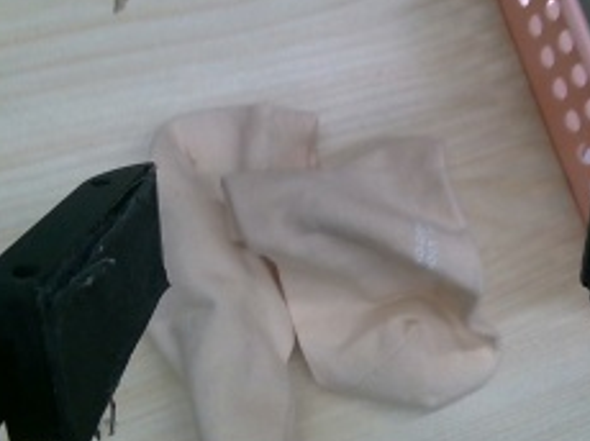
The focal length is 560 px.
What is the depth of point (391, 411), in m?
0.225
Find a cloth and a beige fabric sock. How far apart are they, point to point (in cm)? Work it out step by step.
Cloth: pixel (324, 255), depth ≈ 21.1 cm
Beige fabric sock: pixel (357, 224), depth ≈ 20.6 cm
Offset across the image ≈ 1.7 cm
Depth offset = 21.1 - 20.6 = 0.5 cm
Total distance = √(offset across the image² + depth offset²) = √(1.7² + 0.5²) = 1.8 cm
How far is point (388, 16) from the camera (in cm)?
26.2
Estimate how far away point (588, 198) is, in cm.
24.1
